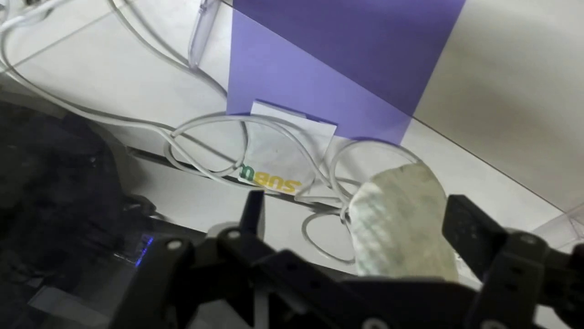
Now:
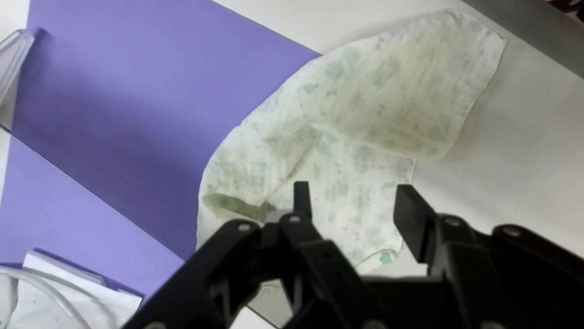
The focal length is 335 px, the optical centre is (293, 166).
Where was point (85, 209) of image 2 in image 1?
[290, 59]
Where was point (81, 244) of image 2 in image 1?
[289, 90]
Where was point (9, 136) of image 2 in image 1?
[231, 10]
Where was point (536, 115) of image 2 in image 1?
out of view
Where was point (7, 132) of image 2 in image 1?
[231, 7]
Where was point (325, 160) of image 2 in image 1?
out of view
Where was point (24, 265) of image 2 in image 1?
[252, 112]
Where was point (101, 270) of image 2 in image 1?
[304, 108]
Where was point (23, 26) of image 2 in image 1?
out of view
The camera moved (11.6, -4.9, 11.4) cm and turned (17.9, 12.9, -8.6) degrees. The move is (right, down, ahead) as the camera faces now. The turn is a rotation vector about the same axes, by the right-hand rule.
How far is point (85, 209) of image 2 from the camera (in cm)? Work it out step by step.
Same point in image 1: (290, 59)
Lens distortion: small
Without the rotation = (290, 59) rotated by (-17.9, -12.9, 8.6) degrees = (223, 161)
Parallax in x = 223 - 85 = 138 px
Pixels from centre = 223 - 293 = -70 px
Depth = (focal length * move right - pixels from centre * move ahead) / parallax = (335 * 11.6 - (-70) * 11.4) / 138 = (3886 - (-798)) / 138 = 4684 / 138 = 33.9 cm
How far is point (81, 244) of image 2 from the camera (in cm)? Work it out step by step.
Same point in image 1: (289, 90)
Lens distortion: small
Without the rotation = (289, 90) rotated by (-17.9, -12.9, 8.6) degrees = (216, 190)
Parallax in x = 216 - 81 = 135 px
Pixels from centre = 216 - 293 = -77 px
Depth = (focal length * move right - pixels from centre * move ahead) / parallax = (335 * 11.6 - (-77) * 11.4) / 135 = (3886 - (-877.8)) / 135 = 4763.8 / 135 = 35.3 cm
